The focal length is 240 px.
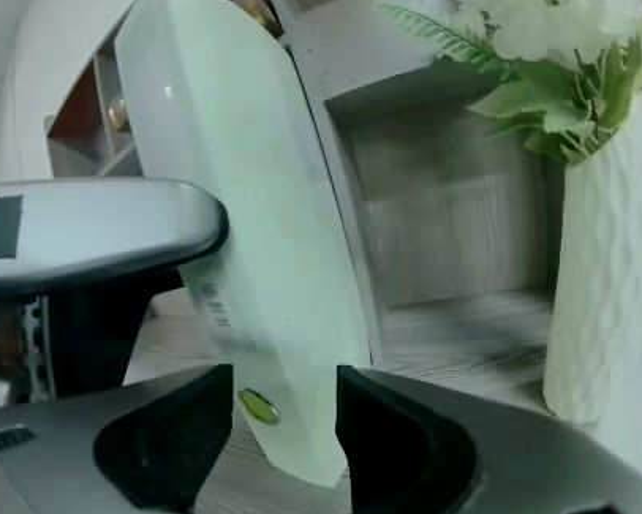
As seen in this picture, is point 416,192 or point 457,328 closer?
point 457,328

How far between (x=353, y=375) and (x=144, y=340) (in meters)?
0.525

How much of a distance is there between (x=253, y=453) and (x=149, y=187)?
22.3cm

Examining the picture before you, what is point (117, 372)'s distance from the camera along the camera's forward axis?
3.61 inches

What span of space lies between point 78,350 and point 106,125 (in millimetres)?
363

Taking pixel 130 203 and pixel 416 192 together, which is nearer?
pixel 130 203

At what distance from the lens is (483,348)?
224 millimetres

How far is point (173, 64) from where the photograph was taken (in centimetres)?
7.0

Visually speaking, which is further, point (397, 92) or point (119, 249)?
point (397, 92)

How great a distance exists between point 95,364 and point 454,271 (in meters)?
0.385

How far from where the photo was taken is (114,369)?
0.297 feet

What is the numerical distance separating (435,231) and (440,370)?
6.96 inches

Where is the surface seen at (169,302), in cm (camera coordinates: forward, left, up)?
(51.1, 36.9, -11.7)

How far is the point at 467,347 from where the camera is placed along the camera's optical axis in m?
0.235

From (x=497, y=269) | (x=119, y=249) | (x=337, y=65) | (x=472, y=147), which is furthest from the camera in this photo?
(x=497, y=269)

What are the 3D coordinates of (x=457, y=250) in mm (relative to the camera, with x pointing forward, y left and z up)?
(313, -188, 8)

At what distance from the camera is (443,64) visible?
0.485 ft

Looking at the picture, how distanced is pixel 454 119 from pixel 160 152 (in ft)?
1.064

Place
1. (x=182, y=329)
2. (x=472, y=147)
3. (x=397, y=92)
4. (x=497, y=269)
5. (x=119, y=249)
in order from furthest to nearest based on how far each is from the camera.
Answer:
(x=182, y=329) > (x=497, y=269) > (x=472, y=147) > (x=397, y=92) > (x=119, y=249)

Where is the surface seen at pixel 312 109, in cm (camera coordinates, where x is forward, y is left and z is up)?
(18.2, 0.4, 12.4)

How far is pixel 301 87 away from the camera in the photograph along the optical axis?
0.583ft

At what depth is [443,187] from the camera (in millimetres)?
293

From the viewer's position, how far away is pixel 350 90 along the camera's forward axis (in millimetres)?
173
